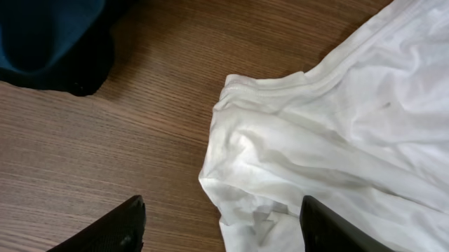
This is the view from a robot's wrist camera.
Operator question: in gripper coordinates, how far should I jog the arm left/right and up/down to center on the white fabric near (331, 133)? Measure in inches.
Move the gripper 4.0 in right and 1.1 in down.
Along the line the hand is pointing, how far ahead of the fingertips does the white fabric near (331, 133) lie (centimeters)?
12.1 cm more.
